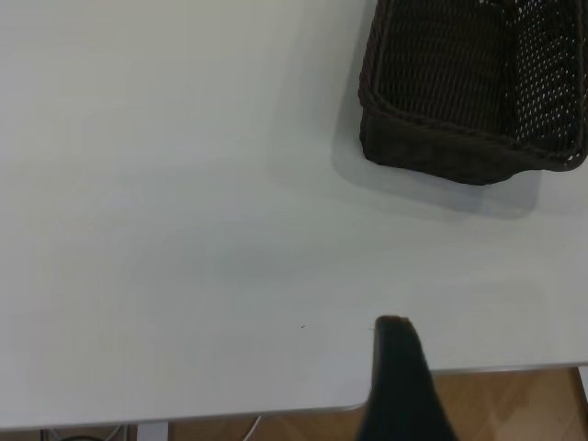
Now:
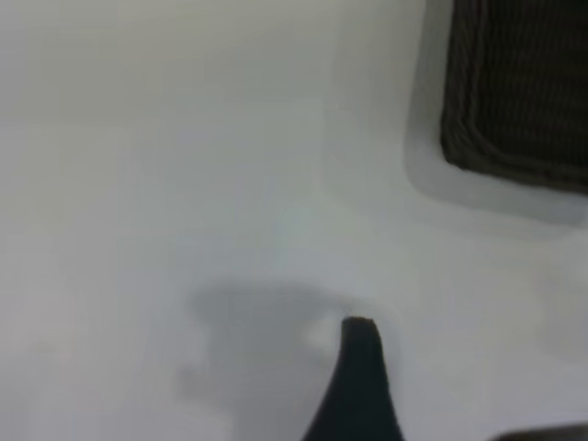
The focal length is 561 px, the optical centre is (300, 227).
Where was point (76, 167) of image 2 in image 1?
[54, 137]
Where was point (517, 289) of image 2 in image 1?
[424, 258]
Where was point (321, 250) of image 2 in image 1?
[257, 216]
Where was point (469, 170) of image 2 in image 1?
[383, 163]
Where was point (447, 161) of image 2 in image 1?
[366, 157]
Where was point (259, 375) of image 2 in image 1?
[192, 314]
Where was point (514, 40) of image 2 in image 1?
[417, 77]
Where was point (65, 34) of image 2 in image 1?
[64, 46]
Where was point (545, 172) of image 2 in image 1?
[431, 125]
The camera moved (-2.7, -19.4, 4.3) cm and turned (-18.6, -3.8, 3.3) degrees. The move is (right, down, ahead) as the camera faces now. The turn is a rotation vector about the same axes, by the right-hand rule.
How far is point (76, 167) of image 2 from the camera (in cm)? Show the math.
Same point in image 1: (54, 137)
Lens distortion: small
Corrected for the turn = (54, 137) rotated by (18.6, 3.8, -3.3) degrees = (63, -46)
Disparity in y = -46 − 167 = -213 px
Pixels from centre = -46 − 227 = -273 px
Depth = (focal length × move down − pixels from centre × move ahead) ÷ disparity = (561 × (-19.4) − (-273) × 4.3) ÷ (-213) = (-10883.4 − (-1173.9)) ÷ (-213) = -9709.5 ÷ (-213) = 45.6 cm
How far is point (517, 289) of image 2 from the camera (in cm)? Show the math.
Same point in image 1: (424, 258)
Lens distortion: small
Corrected for the turn = (424, 258) rotated by (18.6, 3.8, -3.3) degrees = (466, 62)
Disparity in y = 62 − 289 = -227 px
Pixels from centre = 62 − 227 = -165 px
Depth = (focal length × move down − pixels from centre × move ahead) ÷ disparity = (561 × (-19.4) − (-165) × 4.3) ÷ (-227) = (-10883.4 − (-709.5)) ÷ (-227) = -10173.9 ÷ (-227) = 44.8 cm
